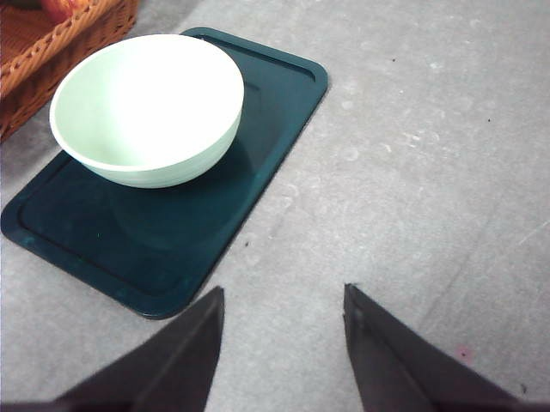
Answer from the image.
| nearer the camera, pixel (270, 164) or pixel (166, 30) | pixel (270, 164) |
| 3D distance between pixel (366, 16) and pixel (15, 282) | 404 mm |
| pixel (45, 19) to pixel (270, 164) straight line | 300 mm |
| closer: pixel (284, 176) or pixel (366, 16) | pixel (284, 176) |
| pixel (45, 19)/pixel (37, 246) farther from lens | pixel (45, 19) |
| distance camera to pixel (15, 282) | 268 mm |
